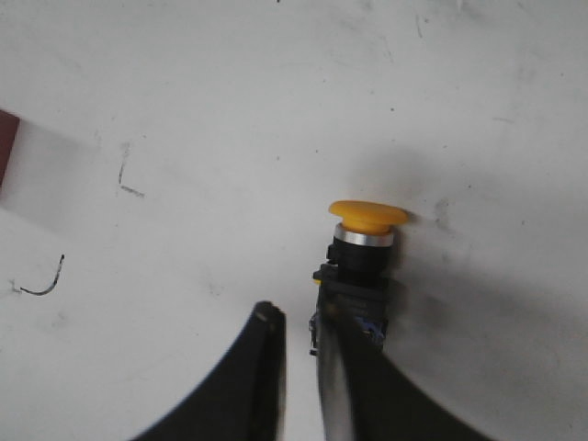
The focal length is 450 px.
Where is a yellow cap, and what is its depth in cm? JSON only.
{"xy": [366, 218], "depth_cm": 20.7}
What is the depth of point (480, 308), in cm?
22.5
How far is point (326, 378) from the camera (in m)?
0.102
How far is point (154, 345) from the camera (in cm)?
27.2
